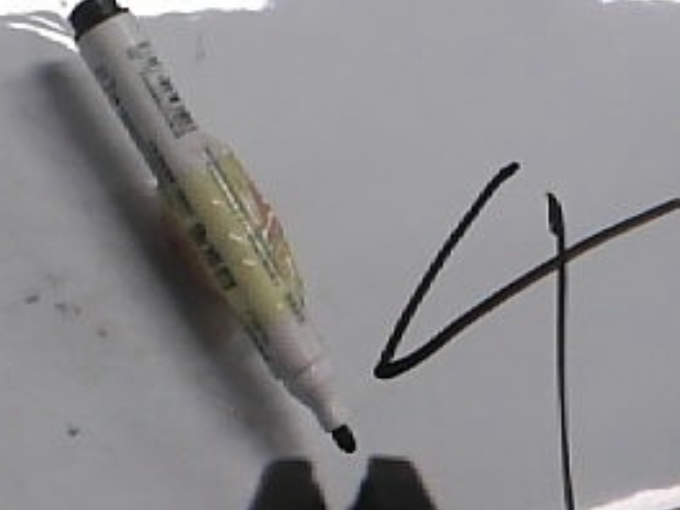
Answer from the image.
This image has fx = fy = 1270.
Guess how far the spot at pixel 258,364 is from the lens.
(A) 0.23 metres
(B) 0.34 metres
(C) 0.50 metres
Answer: (B)
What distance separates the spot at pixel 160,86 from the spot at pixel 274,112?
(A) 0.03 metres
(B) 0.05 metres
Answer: (B)
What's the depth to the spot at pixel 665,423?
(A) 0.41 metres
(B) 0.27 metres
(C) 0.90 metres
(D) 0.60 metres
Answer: (A)
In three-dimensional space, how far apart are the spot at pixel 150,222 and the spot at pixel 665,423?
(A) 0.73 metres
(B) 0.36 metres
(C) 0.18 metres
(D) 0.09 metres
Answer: (C)
